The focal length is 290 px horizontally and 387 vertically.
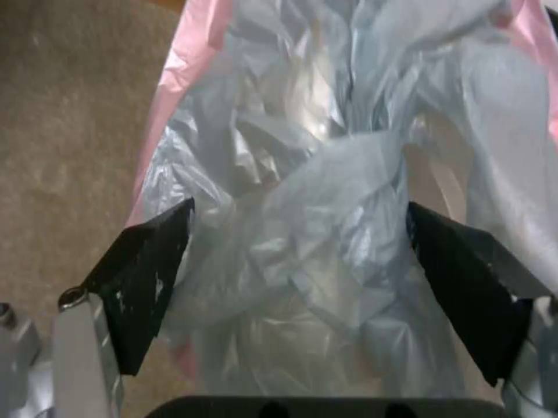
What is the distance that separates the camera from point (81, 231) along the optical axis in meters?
0.351

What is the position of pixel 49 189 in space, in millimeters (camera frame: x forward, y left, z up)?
(352, 287, 19)

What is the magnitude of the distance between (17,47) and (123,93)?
0.133 metres

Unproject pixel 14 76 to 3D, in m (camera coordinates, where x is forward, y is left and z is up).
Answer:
(0.367, 0.345, 0.130)

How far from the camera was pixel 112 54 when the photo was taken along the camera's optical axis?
1.355 ft

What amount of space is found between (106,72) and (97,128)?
68mm

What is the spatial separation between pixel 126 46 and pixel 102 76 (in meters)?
0.052

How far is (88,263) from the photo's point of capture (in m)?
0.345

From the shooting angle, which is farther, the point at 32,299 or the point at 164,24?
the point at 164,24

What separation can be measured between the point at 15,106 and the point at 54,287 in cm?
18.7

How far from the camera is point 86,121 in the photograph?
38.3 cm

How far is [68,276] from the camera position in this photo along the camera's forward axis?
0.337m

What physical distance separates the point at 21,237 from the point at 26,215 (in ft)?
0.067

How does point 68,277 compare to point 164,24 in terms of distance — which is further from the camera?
point 164,24

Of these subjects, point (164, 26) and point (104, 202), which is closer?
point (104, 202)

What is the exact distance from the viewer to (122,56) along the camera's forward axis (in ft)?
1.370

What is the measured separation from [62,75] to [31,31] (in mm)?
60

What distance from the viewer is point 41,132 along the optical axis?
1.191 ft

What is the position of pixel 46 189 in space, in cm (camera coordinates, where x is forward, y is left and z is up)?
(35.1, 29.1, 1.9)

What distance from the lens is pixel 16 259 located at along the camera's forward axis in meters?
0.325

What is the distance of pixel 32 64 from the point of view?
0.376m
